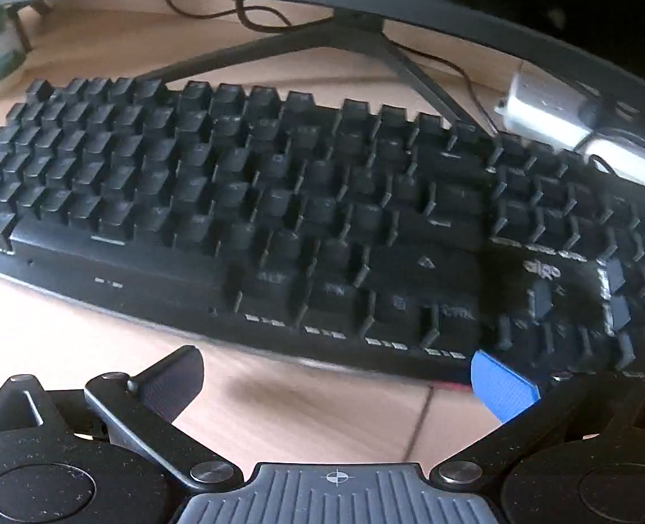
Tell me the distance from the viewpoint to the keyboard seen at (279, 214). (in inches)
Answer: The keyboard seen at (279, 214) has a depth from the camera of 6.6 inches.
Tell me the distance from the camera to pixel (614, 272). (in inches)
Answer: Pixel (614, 272) lies at roughly 5.9 inches from the camera.
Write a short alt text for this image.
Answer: A gripper reaches toward a black keyboard on a light wooden desk.
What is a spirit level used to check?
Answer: It checks whether a surface is perfectly horizontal or vertical.
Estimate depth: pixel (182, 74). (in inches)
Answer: The distance from the camera to pixel (182, 74) is 10.9 inches.
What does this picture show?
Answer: A black keyboard lies on a pale wooden surface beneath a dark monitor-like screen on a stand, with a black gripper that has one blue fingertip in the foreground.
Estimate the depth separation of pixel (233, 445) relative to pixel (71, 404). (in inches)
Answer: The depth of pixel (233, 445) minus the depth of pixel (71, 404) comes out to 2.1 inches.
